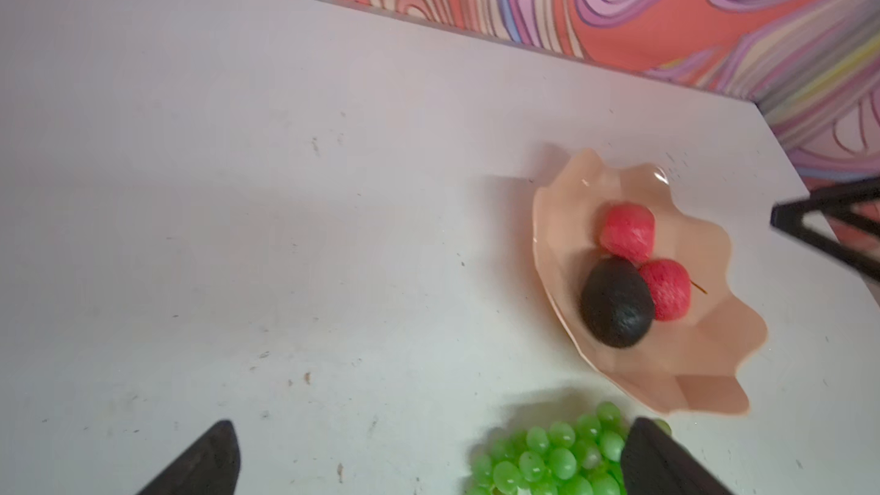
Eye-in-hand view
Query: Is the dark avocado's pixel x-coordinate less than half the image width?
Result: no
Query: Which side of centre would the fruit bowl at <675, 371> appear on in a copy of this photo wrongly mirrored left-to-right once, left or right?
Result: left
